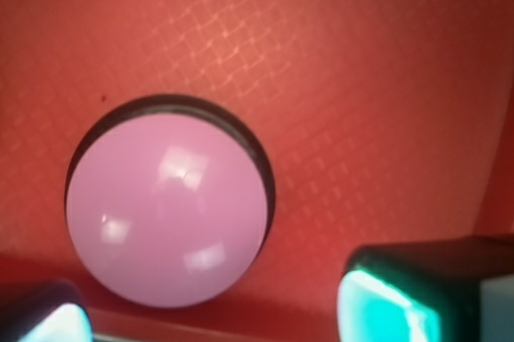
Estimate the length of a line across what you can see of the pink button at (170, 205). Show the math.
Real span ≈ 8.1 cm
Edges: (170, 94), (170, 308)
Span in pixels = 308 - 94 = 214 px
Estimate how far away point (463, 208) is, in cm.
16.2
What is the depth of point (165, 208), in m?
0.12
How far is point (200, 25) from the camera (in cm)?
14.1
